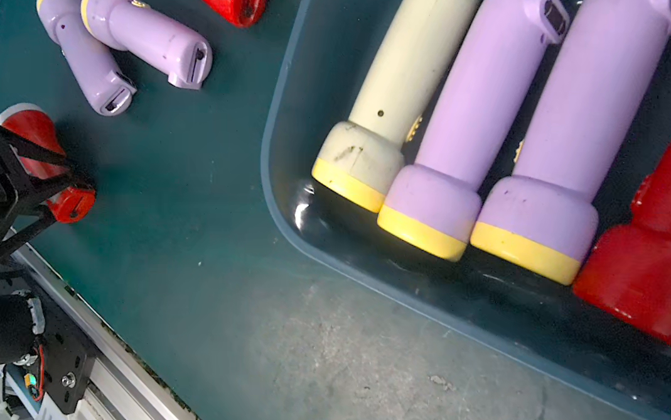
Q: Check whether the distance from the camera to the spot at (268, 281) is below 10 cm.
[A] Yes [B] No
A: [B] No
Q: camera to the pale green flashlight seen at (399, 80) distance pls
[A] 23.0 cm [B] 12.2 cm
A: [A] 23.0 cm
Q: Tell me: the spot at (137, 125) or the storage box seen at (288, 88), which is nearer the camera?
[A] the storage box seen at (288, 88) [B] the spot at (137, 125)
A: [A] the storage box seen at (288, 88)
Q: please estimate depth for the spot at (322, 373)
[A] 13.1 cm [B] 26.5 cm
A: [B] 26.5 cm
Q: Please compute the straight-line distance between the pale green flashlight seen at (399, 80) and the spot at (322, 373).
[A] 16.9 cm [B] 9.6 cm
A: [A] 16.9 cm
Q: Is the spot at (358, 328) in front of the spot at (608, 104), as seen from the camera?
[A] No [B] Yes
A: [A] No
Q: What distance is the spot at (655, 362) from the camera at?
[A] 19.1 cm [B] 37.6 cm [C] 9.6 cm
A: [A] 19.1 cm
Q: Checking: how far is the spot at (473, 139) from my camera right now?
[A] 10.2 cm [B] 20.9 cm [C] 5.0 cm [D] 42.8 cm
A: [B] 20.9 cm
